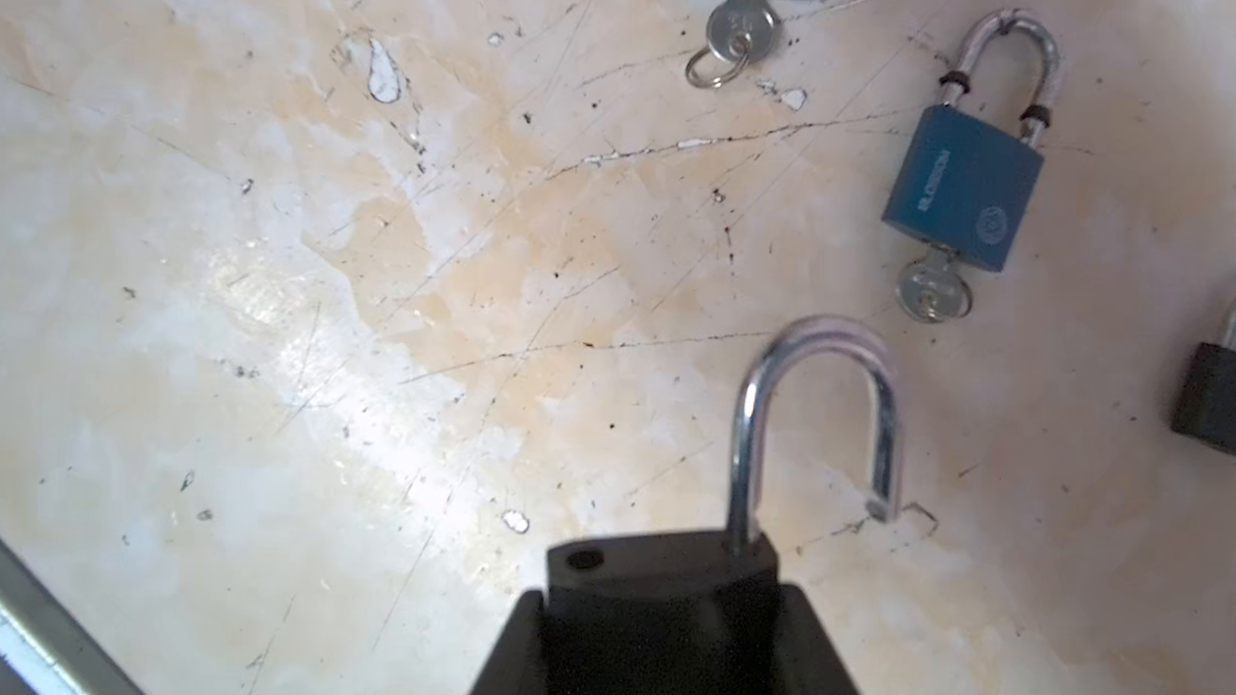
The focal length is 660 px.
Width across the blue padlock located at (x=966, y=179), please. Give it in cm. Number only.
3.7
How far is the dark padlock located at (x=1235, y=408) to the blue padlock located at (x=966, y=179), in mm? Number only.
111
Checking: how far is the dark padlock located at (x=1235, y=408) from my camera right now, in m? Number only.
0.202
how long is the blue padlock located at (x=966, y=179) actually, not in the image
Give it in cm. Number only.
9.1
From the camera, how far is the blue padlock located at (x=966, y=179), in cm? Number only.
18.8
